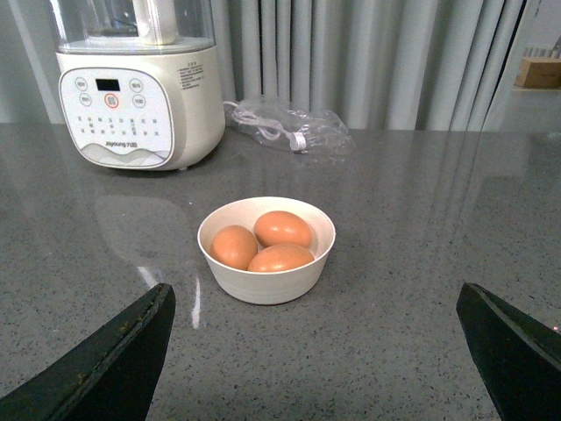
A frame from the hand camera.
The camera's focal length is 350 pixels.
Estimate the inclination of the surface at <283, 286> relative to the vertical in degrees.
Roughly 15 degrees.

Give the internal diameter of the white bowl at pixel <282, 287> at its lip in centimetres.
Roughly 11.1 centimeters.

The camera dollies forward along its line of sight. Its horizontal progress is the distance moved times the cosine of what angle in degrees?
Roughly 30 degrees.

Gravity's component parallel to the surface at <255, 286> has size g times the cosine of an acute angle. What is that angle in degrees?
Roughly 15 degrees.

